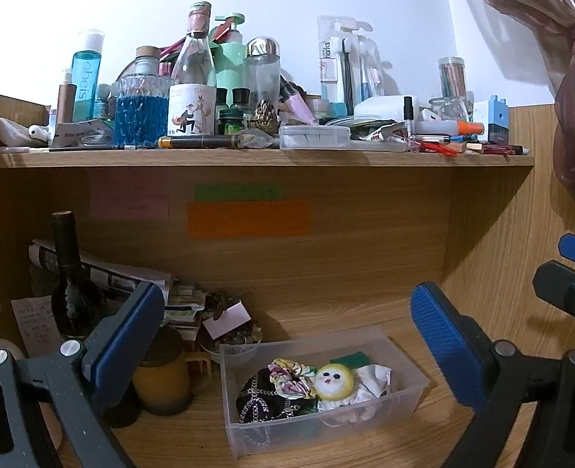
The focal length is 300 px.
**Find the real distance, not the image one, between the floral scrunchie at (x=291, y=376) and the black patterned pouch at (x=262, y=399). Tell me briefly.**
51 millimeters

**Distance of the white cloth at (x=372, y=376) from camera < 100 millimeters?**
nope

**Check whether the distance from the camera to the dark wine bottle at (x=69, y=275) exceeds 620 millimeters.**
nope

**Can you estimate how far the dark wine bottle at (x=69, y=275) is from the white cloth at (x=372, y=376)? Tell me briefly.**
Roughly 387 millimeters.

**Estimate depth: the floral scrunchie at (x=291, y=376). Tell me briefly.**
Roughly 366 millimeters from the viewpoint.

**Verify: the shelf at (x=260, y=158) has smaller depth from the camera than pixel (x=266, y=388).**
yep

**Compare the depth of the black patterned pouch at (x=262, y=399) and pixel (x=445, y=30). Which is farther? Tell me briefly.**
Pixel (x=445, y=30), by depth.

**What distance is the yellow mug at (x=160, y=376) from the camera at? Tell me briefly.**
Around 322 millimeters.

